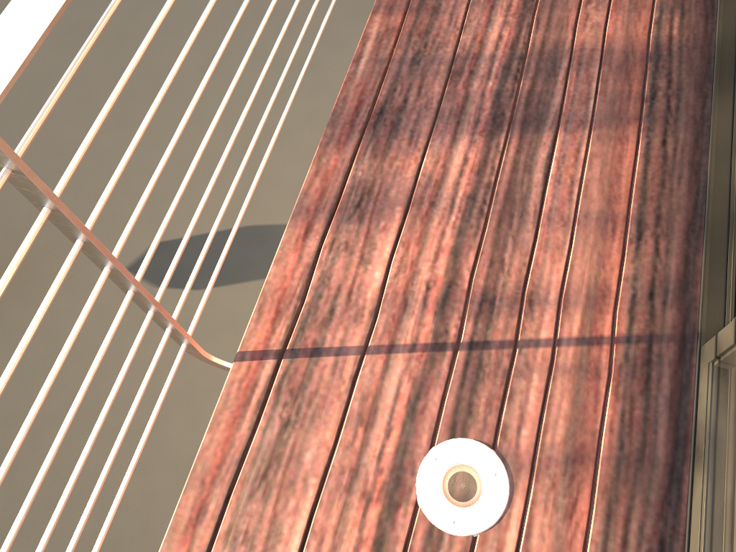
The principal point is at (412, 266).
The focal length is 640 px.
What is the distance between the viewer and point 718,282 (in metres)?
1.37

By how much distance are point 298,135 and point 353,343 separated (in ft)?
36.2

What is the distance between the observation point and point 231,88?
118 cm

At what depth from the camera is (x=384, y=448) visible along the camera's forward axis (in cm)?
122

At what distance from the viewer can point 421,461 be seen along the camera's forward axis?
1.21 m

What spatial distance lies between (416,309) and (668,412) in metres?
0.54

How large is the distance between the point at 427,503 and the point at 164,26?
14.0 meters

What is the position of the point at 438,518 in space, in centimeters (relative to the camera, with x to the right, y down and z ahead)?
(5, 46, 116)

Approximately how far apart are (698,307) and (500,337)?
0.43 metres

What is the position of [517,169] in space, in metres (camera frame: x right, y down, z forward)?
(0.25, -0.23, 1.50)

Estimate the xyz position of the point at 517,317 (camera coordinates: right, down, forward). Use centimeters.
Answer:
(22, 11, 134)

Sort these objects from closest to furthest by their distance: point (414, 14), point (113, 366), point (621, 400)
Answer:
point (621, 400), point (414, 14), point (113, 366)

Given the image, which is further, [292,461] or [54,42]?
[54,42]

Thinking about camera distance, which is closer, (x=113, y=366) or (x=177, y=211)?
(x=113, y=366)

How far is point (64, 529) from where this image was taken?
30.5 ft

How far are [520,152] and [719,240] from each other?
0.49 m

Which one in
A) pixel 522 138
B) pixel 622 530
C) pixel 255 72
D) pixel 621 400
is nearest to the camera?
pixel 622 530

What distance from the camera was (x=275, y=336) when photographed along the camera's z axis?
4.35 feet

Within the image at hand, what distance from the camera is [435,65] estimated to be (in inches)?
65.1

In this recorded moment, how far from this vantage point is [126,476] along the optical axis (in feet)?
3.66

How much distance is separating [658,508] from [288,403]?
725 mm

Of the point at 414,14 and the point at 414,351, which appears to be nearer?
the point at 414,351

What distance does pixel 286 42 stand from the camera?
12.8 meters
